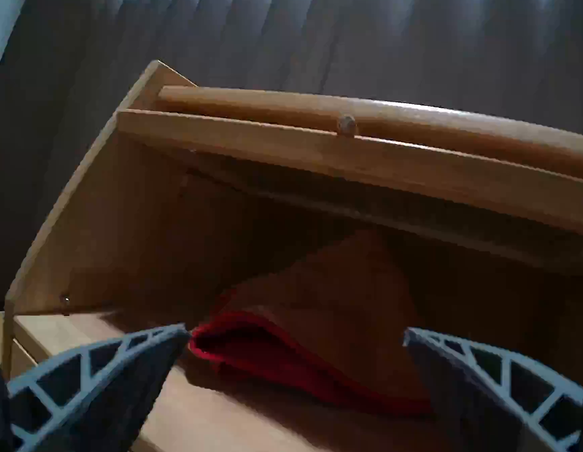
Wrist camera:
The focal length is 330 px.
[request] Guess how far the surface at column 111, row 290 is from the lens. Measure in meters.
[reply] 0.281 m.
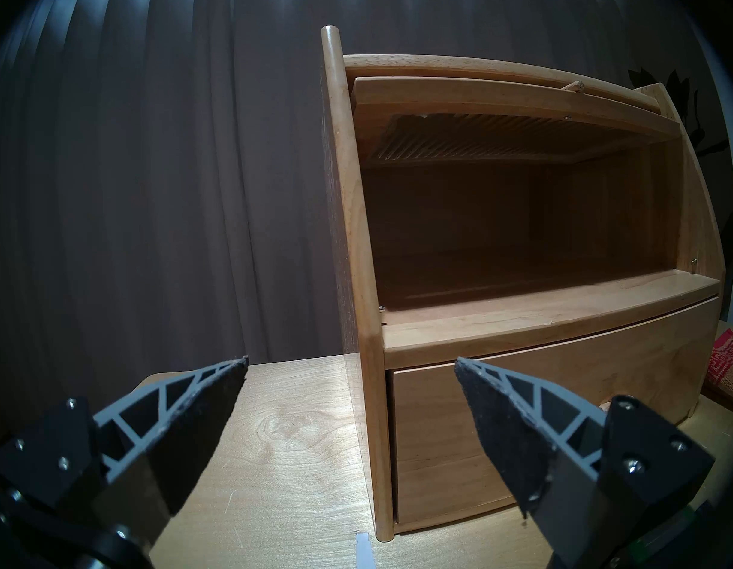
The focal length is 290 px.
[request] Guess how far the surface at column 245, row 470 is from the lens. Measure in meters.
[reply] 0.278 m.
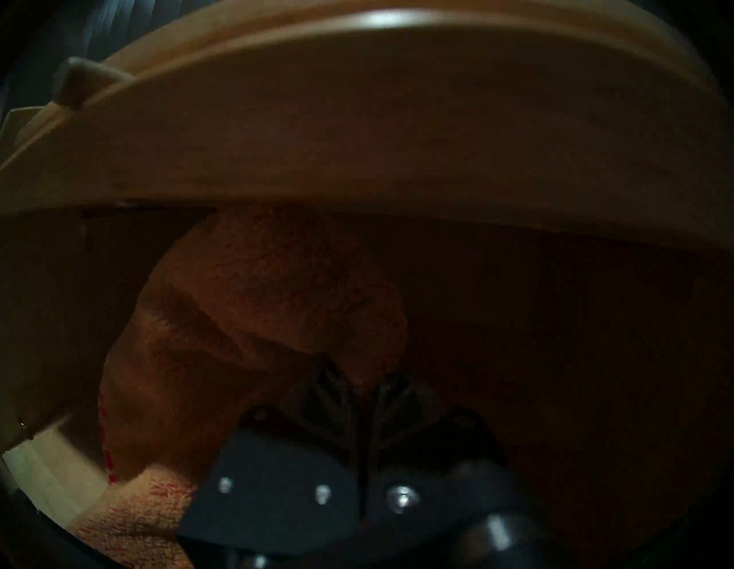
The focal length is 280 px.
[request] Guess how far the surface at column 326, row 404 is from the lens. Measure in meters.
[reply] 0.082 m.
